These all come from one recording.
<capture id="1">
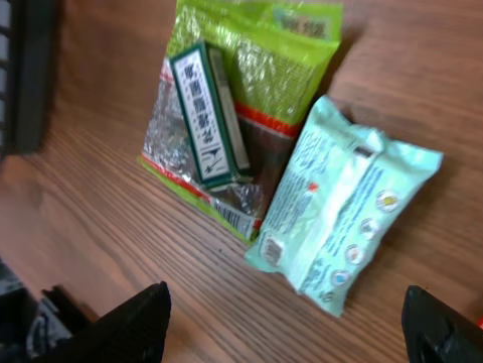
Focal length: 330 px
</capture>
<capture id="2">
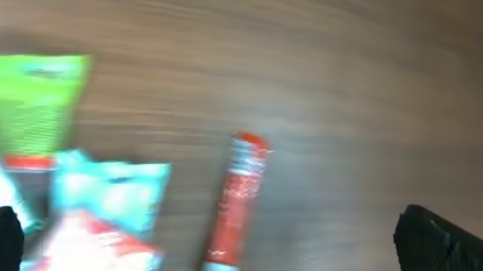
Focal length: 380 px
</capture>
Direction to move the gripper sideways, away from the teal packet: right.
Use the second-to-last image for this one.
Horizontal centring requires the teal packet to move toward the left.
